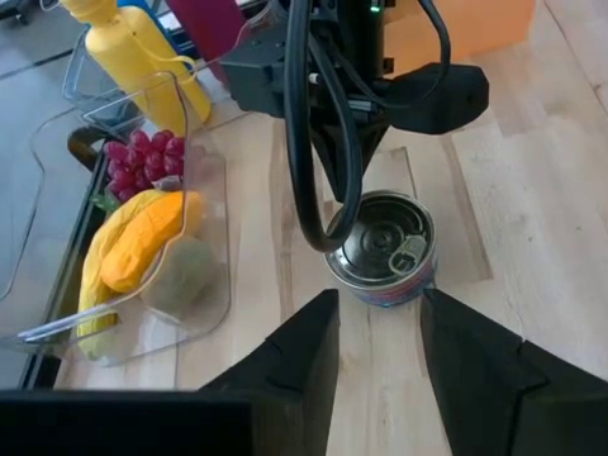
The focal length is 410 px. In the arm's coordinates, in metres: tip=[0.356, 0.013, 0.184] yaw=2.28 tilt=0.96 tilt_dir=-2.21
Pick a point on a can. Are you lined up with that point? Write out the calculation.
Can: at (381, 247)
Where the gripper would land if it went straight down: (450, 418)
Offset right in the picture ~ -0.030 m
Offset up in the picture ~ 0.108 m
Picture right, in the arm's axes = (cos(yaw), sin(yaw)) = (cos(2.28), sin(2.28)) = (-0.651, 0.759)
Picture up, in the arm's axes = (-sin(yaw), cos(yaw)) = (-0.759, -0.651)
Move = offset right * picture right + offset up * picture up = -0.030 * (-0.651, 0.759) + 0.108 * (-0.759, -0.651) = (-0.062, -0.093) m
New position = tip + move = (0.356, 0.013) + (-0.062, -0.093) = (0.294, -0.080) m
Distance to move = sqrt((-0.062)**2 + (-0.093)**2) = 0.112 m
Lined up (within 0.02 m)? 0.112 >= 0.02, so no
